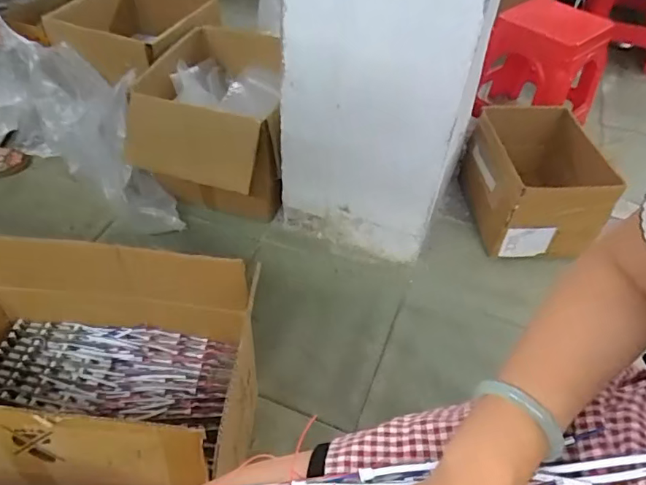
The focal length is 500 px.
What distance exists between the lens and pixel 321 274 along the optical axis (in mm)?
1313

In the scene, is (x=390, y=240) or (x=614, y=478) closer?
(x=614, y=478)

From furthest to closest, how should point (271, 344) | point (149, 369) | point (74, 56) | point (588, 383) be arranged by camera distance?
point (74, 56), point (271, 344), point (149, 369), point (588, 383)

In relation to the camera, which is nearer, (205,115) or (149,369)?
(149,369)

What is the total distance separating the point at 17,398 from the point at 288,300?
632 millimetres

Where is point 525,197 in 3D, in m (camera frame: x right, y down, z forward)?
(0.460, -0.103, 1.160)

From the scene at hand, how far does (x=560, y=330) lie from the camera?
0.385 m

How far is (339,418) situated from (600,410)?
27.61 inches

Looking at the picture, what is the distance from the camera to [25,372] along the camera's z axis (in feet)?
2.773

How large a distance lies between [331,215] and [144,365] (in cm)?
60.9

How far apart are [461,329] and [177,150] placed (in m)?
0.777

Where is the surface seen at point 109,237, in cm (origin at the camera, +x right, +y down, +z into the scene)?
(-57.9, -1.3, 133.3)

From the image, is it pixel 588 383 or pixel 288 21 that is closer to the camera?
pixel 588 383

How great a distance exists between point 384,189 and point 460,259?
1.076 feet

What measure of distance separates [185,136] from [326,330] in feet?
1.874

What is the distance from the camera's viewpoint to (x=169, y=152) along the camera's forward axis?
41.13 inches

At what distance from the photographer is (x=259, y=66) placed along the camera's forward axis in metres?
1.467

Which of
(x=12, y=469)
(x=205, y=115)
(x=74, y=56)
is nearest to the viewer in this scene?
(x=12, y=469)

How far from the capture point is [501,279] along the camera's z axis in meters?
1.301

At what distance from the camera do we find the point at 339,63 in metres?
0.953

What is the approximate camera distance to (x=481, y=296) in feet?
4.199

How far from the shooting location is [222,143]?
1056 mm

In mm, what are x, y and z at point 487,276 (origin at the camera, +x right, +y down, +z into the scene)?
(424, 87, 1307)
